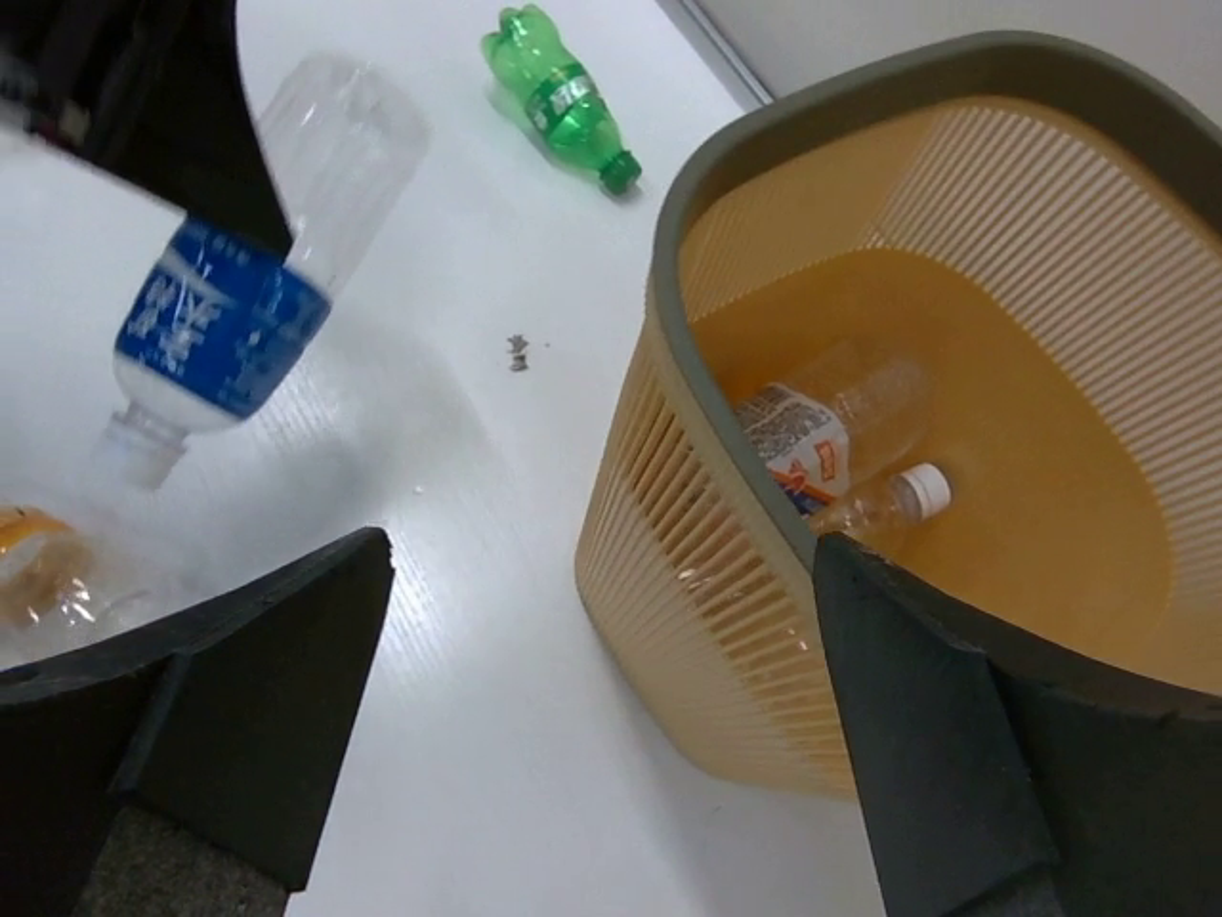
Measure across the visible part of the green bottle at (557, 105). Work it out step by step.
True span ≈ 5.6 cm
Opposite edges: (533, 122), (593, 82)
Apparent span = sqrt((593 - 533)^2 + (122 - 82)^2) = 72 px
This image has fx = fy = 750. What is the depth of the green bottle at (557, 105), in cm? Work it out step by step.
Depth = focal length * true span / apparent span = 750 * 5.6 / 72 = 58.3 cm
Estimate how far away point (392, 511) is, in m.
0.467
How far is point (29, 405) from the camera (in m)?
0.444
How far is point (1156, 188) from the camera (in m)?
0.299
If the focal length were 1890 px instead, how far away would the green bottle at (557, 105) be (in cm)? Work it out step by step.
Depth = focal length * true span / apparent span = 1890 * 5.6 / 72 = 147.0 cm
